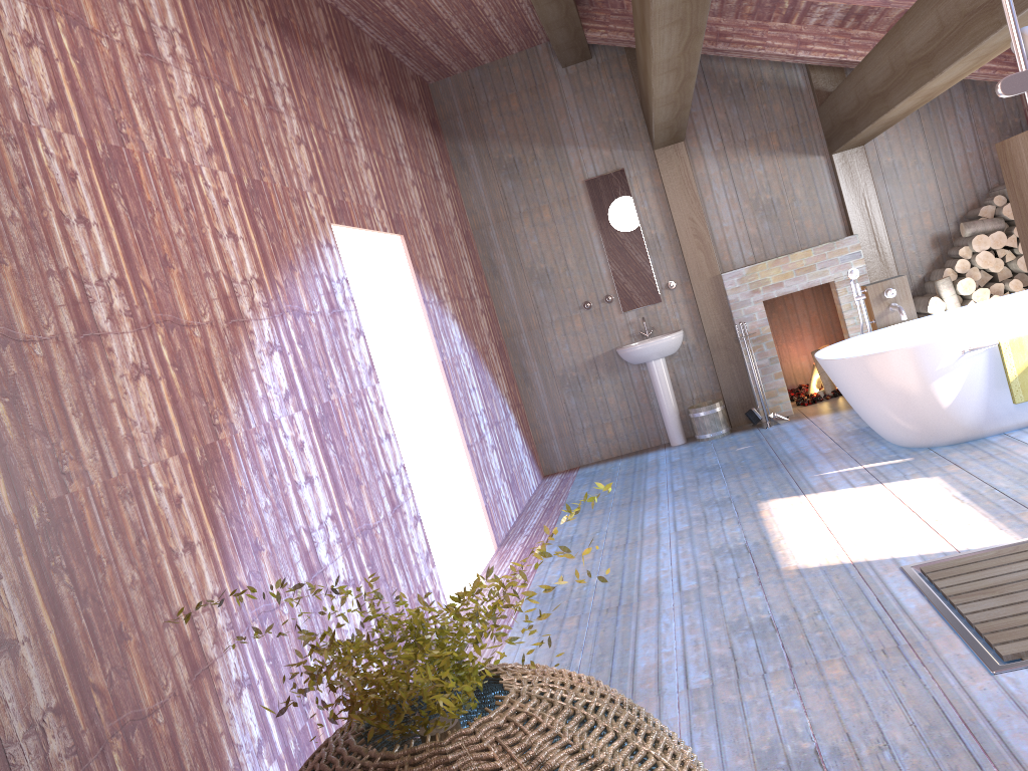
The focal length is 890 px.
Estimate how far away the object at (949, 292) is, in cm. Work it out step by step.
Endpoints: (940, 279), (954, 310)
Physical span ≈ 26.6 cm
Span in pixels = √((954 - 940)² + (310 - 279)²) = 34 px
Depth = focal length · physical span / span in pixels = 890 · 26.6 / 34 = 696.3 cm
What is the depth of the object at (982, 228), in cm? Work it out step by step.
Endpoints: (959, 229), (1006, 223)
Physical span ≈ 36.8 cm
Span in pixels = √((1006 - 959)² + (229 - 223)²) = 47 px
Depth = focal length · physical span / span in pixels = 890 · 36.8 / 47 = 696.9 cm
